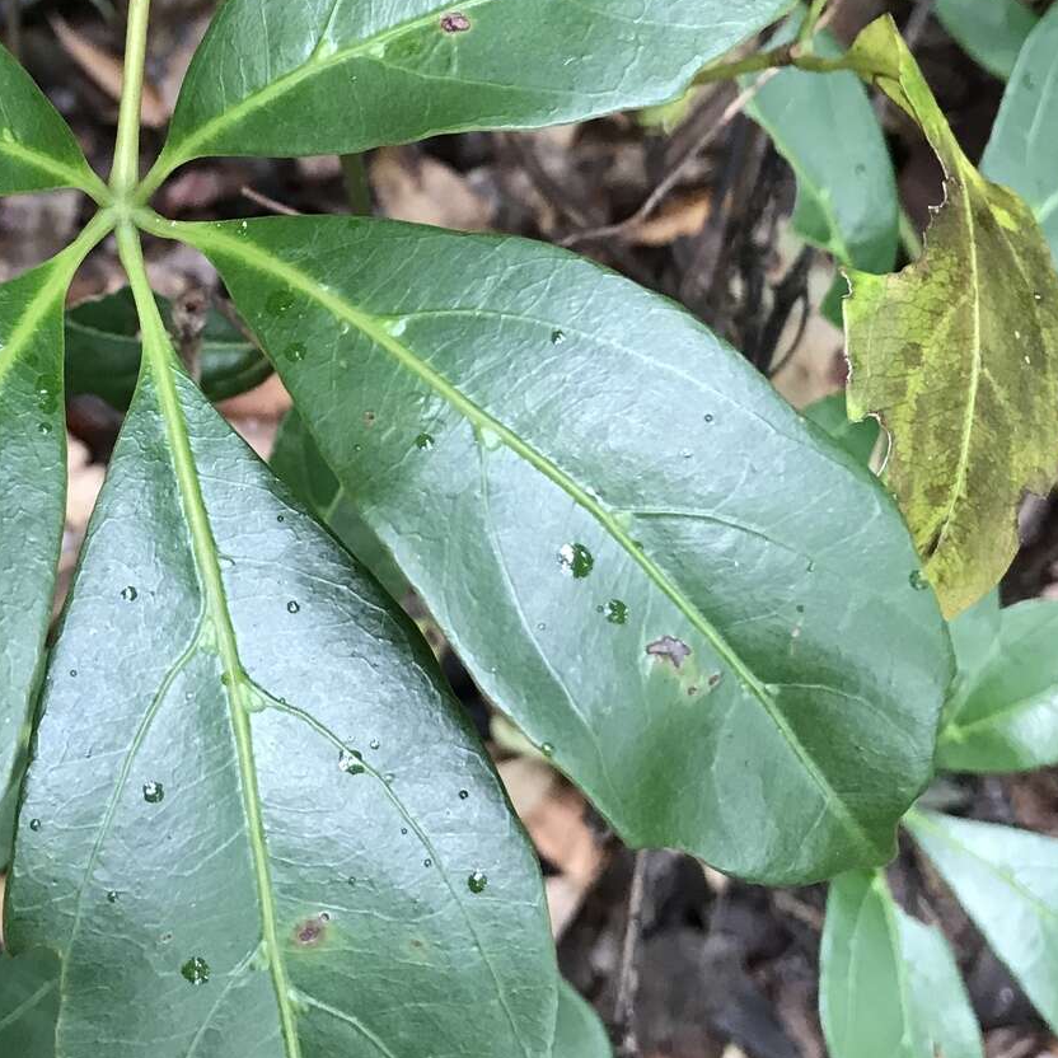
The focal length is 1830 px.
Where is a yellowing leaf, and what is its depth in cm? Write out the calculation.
Pixel: (960, 354)
Edges: (888, 20), (982, 594)
Size in the image = √((982 - 888)² + (594 - 20)²) = 582 px
Actual size ≈ 6.9 cm
Distance = focal length × actual size / size in the image = 1830 × 6.9 / 582 = 21.7 cm
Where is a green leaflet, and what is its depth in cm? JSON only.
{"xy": [274, 925], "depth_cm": 19.2}
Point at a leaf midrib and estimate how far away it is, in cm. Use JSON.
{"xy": [244, 753], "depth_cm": 19.5}
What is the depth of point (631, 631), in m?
0.19
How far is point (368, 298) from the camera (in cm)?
20.5
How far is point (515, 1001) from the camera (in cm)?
19.1
